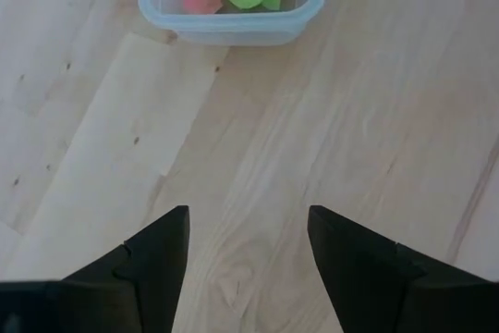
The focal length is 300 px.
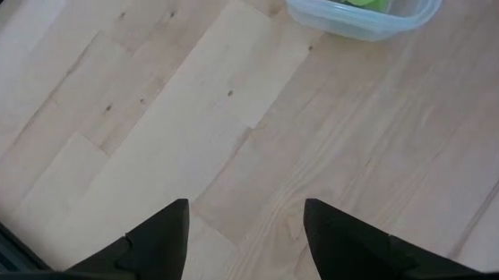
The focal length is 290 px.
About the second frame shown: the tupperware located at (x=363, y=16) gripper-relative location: right: 9.5 cm, up: 8.6 cm, forward: 14.3 cm
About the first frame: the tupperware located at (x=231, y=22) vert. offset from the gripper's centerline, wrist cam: up: 7.7 cm
